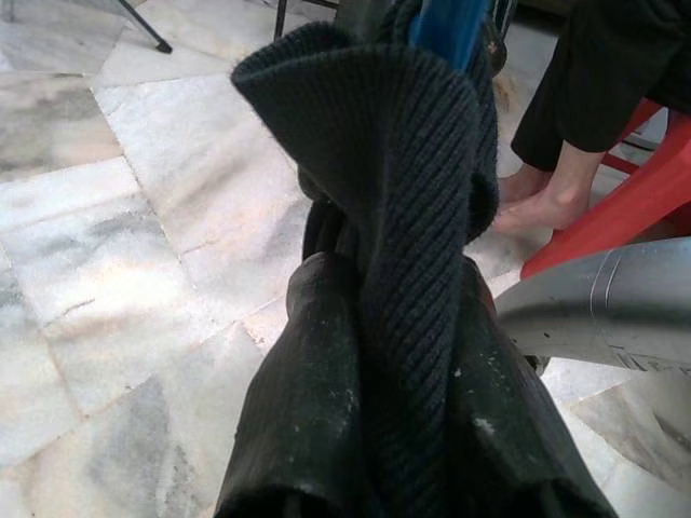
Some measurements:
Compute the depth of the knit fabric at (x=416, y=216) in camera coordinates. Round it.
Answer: 2 inches
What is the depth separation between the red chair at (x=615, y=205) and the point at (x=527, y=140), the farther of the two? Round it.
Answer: 4 inches
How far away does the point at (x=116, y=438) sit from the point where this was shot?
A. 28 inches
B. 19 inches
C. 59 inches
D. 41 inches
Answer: A. 28 inches
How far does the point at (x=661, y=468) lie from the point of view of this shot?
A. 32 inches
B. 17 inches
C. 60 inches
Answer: A. 32 inches
